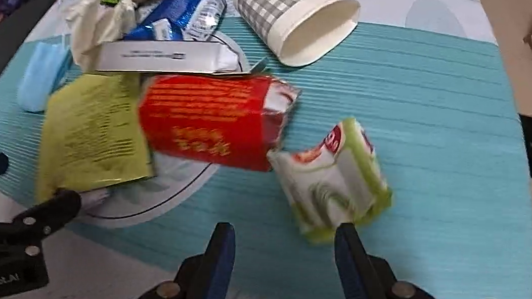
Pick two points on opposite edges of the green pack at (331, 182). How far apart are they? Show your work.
Physical size ≈ 5.3 cm
Edges: (288, 202), (378, 162)
Size in pixels = sqrt((378 - 288)^2 + (202 - 162)^2) = 98 px
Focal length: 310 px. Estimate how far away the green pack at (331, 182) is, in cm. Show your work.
Depth = focal length * physical size / size in pixels = 310 * 5.3 / 98 = 16.8 cm
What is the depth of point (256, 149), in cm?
18.0
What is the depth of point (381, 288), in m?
0.078
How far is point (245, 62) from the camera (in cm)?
24.6
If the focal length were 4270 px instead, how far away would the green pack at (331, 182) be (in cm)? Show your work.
Depth = focal length * physical size / size in pixels = 4270 * 5.3 / 98 = 230.9 cm
